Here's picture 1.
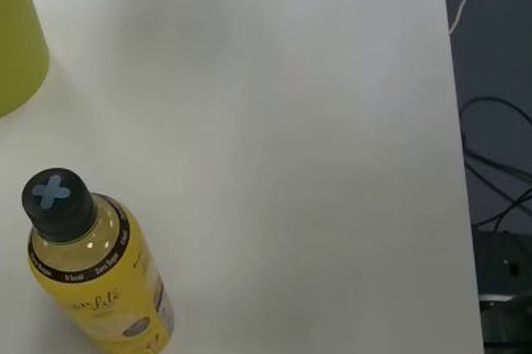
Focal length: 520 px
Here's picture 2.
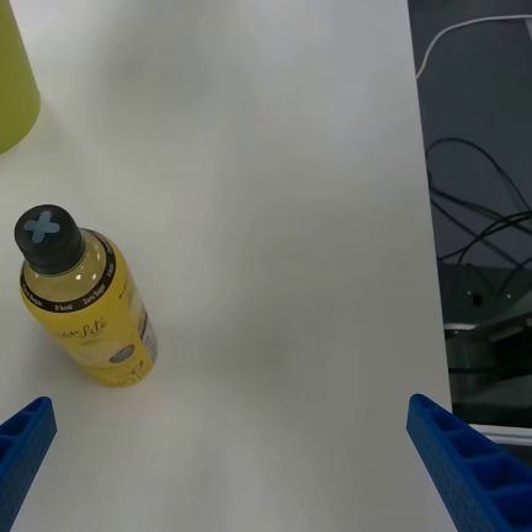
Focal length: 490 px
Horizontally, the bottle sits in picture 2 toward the left.
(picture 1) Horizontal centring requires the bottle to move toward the right.
